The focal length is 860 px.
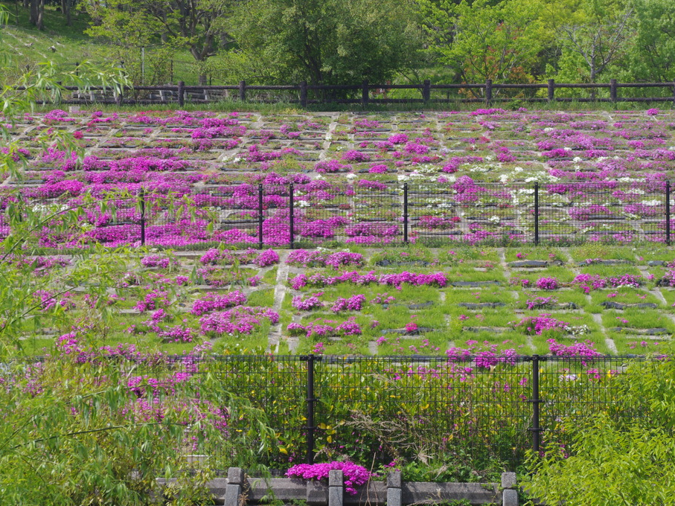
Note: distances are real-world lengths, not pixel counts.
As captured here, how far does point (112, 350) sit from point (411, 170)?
633 inches

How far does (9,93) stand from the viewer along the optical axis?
9.47 metres

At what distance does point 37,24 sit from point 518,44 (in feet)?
126

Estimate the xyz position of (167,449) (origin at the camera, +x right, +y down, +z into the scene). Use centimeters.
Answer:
(-161, 186, 814)

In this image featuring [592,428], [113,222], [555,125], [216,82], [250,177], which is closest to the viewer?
[592,428]

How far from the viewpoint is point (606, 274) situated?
19.1 meters

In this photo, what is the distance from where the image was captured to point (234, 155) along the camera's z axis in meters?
30.4

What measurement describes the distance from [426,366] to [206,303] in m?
6.16

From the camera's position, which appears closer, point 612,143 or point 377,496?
point 377,496

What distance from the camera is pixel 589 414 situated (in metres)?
11.2

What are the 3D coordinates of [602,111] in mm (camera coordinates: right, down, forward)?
(11216, -6003, 36654)

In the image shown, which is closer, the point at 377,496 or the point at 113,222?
the point at 377,496

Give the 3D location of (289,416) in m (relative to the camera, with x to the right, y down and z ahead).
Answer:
(-0.67, 2.25, 11.89)

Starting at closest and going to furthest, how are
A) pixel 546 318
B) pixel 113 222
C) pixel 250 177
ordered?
1. pixel 546 318
2. pixel 113 222
3. pixel 250 177

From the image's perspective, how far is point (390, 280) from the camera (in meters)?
18.9

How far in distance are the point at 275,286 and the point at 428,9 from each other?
133ft

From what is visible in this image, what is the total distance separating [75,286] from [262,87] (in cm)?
3132

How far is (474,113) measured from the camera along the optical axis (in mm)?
36518

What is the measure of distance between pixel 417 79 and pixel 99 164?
2673 cm

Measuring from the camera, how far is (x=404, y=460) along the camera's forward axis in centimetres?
1163

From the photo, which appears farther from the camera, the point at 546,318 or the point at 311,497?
the point at 546,318

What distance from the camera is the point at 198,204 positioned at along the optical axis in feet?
76.2

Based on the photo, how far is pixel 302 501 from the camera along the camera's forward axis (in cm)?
1100
